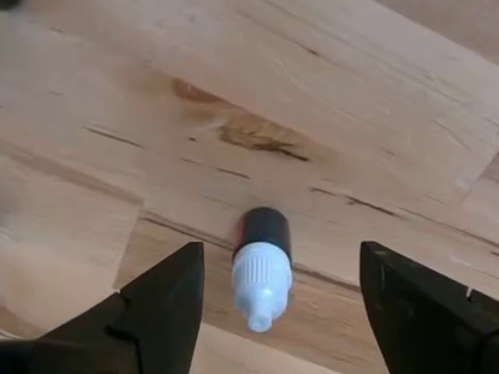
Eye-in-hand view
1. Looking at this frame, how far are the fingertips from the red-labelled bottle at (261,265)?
~8mm
